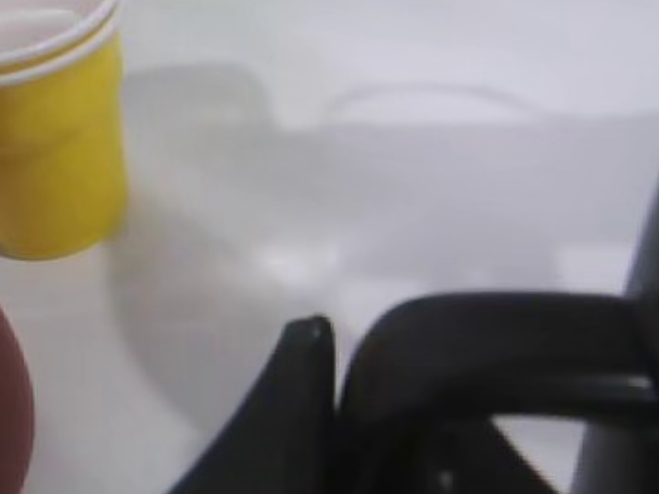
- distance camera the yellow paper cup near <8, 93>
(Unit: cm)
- 22.7 centimeters
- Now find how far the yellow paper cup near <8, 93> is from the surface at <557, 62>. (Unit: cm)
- 21.2 centimeters
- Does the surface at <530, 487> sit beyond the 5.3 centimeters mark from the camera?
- yes
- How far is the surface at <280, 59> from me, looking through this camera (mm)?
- 356 millimeters
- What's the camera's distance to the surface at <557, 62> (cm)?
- 34.8 centimeters
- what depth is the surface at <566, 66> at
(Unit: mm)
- 345 millimeters
